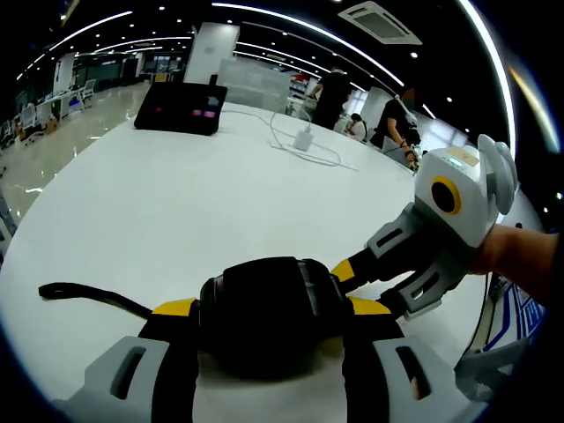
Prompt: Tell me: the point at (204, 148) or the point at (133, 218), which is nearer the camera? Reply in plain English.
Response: The nearer to the camera, of the point at (204, 148) and the point at (133, 218), is the point at (133, 218).

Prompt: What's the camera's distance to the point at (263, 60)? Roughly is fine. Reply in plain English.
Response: The camera sees the point at (263, 60) at a depth of 4.72 metres.

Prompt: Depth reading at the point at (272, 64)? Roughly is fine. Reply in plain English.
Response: The point at (272, 64) appears at a camera distance of 4.84 metres.

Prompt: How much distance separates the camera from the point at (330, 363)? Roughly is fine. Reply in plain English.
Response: The scene depth at the point at (330, 363) is 0.12 metres.

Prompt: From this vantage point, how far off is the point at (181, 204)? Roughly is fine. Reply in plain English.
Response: Measured from the camera, the point at (181, 204) is 0.22 metres away.

